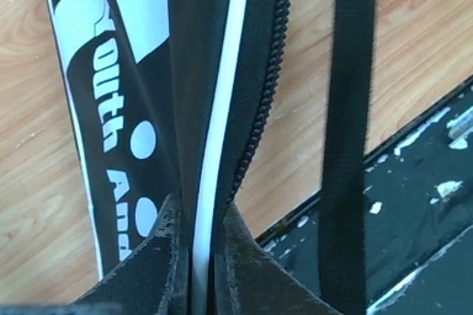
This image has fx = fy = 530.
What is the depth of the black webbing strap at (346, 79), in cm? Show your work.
True size ≈ 2.4 cm
Edge pixels: (331, 79), (371, 81)
Size in the image = √((371 − 331)² + (81 − 79)²) = 40 px
Depth = focal length × true size / size in the image = 530 × 2.4 / 40 = 31.8 cm
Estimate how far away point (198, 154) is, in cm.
10.7
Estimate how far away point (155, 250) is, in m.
0.103
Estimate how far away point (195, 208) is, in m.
0.109
